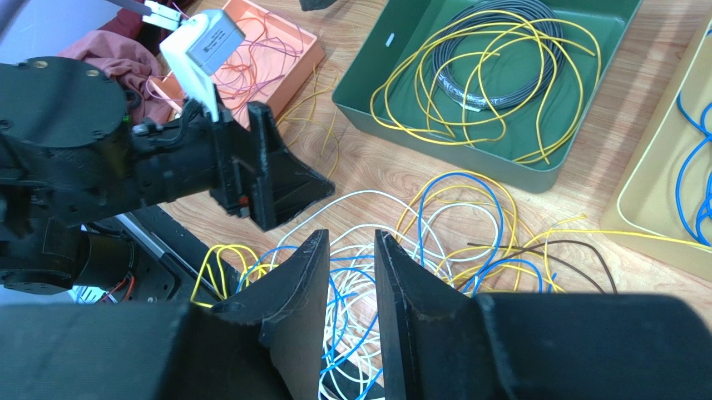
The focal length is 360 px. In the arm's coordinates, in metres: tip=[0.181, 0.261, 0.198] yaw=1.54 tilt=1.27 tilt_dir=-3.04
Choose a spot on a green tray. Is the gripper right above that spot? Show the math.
Green tray: pixel (411, 20)
Spot straight below the gripper: (433, 287)
Error right in the picture ≈ 0.005 m, after correcting for the viewing angle (in raw pixels, the point is left of the landing spot)
Error up in the picture ≈ 0.271 m
Picture right, in the arm's axes = (cos(yaw), sin(yaw)) = (cos(1.54), sin(1.54)) = (0.031, 1.000)
Picture up, in the arm's axes = (-sin(yaw), cos(yaw)) = (-1.000, 0.031)
Move = error right × picture right + error up × picture up = 0.005 × (0.031, 1.000) + 0.271 × (-1.000, 0.031) = (-0.271, 0.013) m
New position = tip + move = (0.181, 0.261) + (-0.271, 0.013) = (-0.090, 0.274) m
Length of the move = √((-0.271)² + 0.013²) = 0.271 m
Lined up (within 0.02 m)? 0.271 ≥ 0.02, so no
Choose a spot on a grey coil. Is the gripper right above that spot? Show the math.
Grey coil: pixel (475, 101)
Spot straight below the gripper: (433, 287)
Error right in the picture ≈ 0.055 m
Error up in the picture ≈ 0.164 m
Picture right, in the arm's axes = (cos(yaw), sin(yaw)) = (cos(1.54), sin(1.54)) = (0.031, 1.000)
Picture up, in the arm's axes = (-sin(yaw), cos(yaw)) = (-1.000, 0.031)
Move = error right × picture right + error up × picture up = 0.055 × (0.031, 1.000) + 0.164 × (-1.000, 0.031) = (-0.162, 0.060) m
New position = tip + move = (0.181, 0.261) + (-0.162, 0.060) = (0.019, 0.321) m
Length of the move = √((-0.162)² + 0.060²) = 0.173 m
Lined up (within 0.02 m)? 0.173 ≥ 0.02, so no
